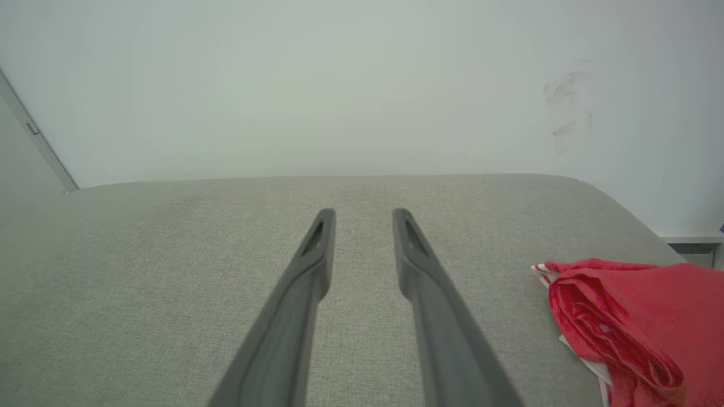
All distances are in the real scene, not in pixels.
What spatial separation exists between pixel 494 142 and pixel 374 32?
0.36 meters

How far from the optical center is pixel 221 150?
2.396ft

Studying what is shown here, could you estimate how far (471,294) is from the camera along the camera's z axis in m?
0.27

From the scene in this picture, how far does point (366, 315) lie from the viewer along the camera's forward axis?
0.852 feet

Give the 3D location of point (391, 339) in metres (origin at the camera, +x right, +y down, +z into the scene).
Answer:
(0.027, 0.123, 0.240)

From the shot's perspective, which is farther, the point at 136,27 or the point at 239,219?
the point at 136,27

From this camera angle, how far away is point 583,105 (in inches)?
22.68

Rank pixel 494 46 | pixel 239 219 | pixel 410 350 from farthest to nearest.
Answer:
pixel 494 46, pixel 239 219, pixel 410 350

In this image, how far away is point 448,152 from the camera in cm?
66.4

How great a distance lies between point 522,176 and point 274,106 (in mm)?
554

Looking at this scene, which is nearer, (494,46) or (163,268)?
(163,268)

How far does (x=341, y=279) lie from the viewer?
0.970 feet

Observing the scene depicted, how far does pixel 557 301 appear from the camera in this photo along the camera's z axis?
239 millimetres

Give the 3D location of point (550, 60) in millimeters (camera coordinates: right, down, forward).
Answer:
(381, -279, 542)

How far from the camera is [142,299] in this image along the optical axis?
0.955ft

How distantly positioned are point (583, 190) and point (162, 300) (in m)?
0.62

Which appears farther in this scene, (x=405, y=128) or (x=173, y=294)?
(x=405, y=128)

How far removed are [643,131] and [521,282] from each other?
602mm

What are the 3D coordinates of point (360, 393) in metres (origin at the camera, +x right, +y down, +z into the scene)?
(0.000, 0.150, 0.210)

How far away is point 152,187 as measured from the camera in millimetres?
564

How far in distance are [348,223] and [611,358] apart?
0.944 ft

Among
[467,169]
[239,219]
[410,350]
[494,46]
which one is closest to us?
[410,350]

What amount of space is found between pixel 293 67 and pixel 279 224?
1.282 feet
